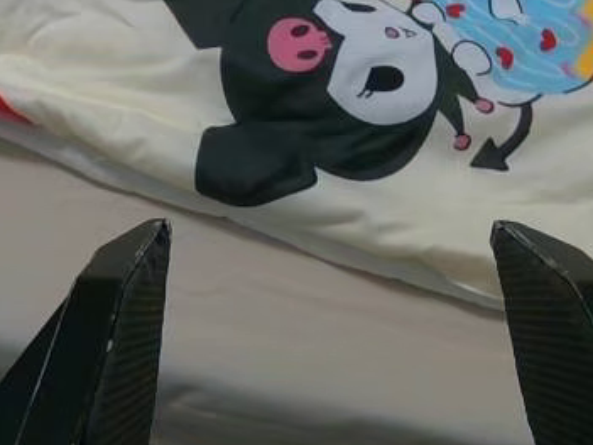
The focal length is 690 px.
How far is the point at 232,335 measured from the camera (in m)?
0.40

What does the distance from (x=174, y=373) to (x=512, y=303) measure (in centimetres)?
30.8

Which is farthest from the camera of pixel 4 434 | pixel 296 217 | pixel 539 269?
pixel 296 217

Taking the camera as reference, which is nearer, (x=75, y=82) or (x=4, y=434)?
(x=4, y=434)

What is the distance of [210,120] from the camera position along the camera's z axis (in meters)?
0.40

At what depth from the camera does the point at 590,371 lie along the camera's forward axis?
0.08 m

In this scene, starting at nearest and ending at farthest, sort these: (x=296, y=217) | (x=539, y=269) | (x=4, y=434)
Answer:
1. (x=4, y=434)
2. (x=539, y=269)
3. (x=296, y=217)

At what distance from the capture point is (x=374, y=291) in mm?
406

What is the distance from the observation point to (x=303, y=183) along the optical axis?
0.39 meters

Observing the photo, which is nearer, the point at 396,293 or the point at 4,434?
the point at 4,434

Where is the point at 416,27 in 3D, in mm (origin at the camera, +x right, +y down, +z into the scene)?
(75, -121, 425)

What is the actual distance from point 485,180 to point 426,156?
0.119 feet

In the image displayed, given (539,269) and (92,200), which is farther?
(92,200)

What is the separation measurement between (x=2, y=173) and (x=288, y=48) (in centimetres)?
18.8

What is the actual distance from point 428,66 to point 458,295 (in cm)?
13.6

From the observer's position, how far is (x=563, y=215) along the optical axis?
39.9cm

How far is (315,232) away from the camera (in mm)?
392

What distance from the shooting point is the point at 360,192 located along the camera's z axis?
38.8cm

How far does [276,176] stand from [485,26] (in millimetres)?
170

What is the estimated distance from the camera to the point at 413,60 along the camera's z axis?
416mm

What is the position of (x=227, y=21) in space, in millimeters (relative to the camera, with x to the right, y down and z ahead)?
(-43, -124, 415)

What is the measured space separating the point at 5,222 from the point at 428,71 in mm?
268

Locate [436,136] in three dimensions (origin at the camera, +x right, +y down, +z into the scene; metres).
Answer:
(0.082, -0.051, 0.405)
